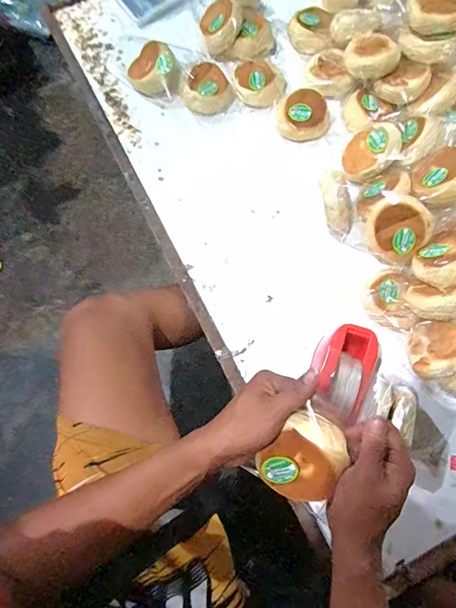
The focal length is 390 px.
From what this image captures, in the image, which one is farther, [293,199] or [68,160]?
[68,160]

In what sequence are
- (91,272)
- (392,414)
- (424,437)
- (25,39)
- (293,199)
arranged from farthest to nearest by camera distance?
1. (25,39)
2. (91,272)
3. (293,199)
4. (424,437)
5. (392,414)

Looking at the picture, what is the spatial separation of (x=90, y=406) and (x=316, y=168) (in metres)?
0.530

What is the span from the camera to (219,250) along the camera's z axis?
2.172 feet

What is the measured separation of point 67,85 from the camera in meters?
1.157

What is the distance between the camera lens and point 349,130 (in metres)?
0.684

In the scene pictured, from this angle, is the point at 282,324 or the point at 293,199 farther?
the point at 293,199

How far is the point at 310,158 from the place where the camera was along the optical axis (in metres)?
0.694

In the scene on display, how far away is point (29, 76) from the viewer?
1.103 metres

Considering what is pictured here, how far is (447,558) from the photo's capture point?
488mm

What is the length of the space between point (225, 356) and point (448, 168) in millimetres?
443

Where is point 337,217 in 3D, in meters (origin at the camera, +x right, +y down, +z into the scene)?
(0.168, -0.132, 0.593)

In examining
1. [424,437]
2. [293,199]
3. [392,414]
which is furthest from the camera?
[293,199]

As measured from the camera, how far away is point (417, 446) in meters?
0.548

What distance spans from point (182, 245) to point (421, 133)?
0.421m

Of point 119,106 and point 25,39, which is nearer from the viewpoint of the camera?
point 119,106

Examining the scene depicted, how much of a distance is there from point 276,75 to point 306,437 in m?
0.655

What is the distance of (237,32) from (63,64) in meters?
0.667

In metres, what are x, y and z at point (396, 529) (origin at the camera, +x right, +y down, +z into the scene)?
(0.230, 0.306, 0.516)

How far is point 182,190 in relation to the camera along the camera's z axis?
0.701 metres

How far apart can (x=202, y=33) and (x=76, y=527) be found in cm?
80.3

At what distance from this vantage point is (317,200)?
26.73 inches

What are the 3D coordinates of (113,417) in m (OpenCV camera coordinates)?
(-0.148, 0.147, 0.514)
